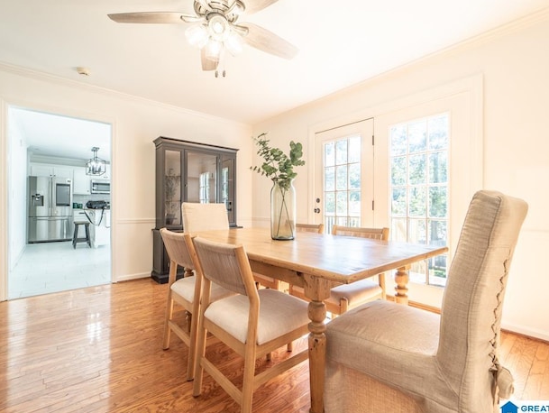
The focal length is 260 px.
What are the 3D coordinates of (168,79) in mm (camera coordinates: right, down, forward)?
(-1196, -1426, 2931)

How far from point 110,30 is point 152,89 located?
1.10 meters

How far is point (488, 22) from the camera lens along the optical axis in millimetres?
1957

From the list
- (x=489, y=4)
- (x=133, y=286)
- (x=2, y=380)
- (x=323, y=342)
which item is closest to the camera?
(x=323, y=342)

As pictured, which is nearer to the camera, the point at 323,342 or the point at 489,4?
the point at 323,342

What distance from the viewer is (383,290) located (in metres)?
1.74

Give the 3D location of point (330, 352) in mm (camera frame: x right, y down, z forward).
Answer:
(233, 606, 1057)

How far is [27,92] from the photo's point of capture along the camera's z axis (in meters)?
2.81

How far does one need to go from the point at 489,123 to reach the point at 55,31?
11.9 ft

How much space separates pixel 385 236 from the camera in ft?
5.92

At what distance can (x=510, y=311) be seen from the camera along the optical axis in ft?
6.60

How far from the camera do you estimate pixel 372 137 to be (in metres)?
2.89

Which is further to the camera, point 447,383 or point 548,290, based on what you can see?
point 548,290

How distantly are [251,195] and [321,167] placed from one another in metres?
1.60

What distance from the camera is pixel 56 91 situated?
9.69ft

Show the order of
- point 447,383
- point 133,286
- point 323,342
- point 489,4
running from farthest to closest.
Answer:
point 133,286 > point 489,4 > point 323,342 > point 447,383

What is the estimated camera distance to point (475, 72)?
7.19 ft

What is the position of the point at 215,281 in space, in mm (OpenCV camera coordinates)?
(-271, 344, 1172)

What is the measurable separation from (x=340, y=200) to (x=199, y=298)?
225 cm

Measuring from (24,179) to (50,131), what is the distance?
1.80m

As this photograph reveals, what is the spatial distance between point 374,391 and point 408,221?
2.02 m

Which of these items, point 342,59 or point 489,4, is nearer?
point 489,4

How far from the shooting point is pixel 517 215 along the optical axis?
0.73 metres
